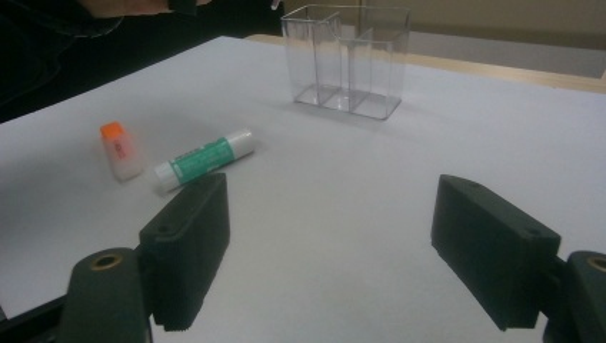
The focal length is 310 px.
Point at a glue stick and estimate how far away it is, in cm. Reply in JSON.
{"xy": [222, 152], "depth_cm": 29.7}
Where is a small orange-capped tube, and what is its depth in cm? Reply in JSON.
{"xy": [123, 156], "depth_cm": 32.1}
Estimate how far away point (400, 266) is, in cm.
20.8
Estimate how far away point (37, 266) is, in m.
0.237
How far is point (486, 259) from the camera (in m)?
0.074
